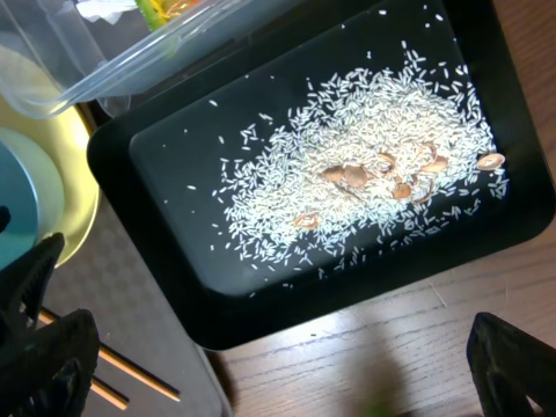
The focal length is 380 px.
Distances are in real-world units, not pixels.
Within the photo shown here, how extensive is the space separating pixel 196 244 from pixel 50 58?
16.3 centimetres

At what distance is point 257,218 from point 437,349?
0.608 ft

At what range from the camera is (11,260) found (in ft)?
0.98

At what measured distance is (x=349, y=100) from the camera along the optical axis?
0.26 m

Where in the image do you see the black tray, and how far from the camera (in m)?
(177, 162), 0.291 m

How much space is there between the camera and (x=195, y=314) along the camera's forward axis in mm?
302

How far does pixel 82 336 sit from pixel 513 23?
0.29 meters

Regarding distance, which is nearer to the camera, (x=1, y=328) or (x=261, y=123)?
(x=1, y=328)

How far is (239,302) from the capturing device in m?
0.32

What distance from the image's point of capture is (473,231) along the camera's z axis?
274 millimetres

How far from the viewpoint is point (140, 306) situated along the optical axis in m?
0.33

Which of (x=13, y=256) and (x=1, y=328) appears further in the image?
(x=13, y=256)

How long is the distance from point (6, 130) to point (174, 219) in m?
0.14

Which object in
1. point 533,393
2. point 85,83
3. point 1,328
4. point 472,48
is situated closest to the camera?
point 533,393

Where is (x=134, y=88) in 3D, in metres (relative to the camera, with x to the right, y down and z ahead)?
(-0.099, -0.083, 0.259)

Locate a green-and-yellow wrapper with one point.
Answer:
[161,9]

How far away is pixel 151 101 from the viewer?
25.1 cm

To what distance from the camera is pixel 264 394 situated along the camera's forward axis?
34.5 cm

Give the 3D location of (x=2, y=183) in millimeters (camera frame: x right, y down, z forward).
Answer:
(-228, -21, 309)
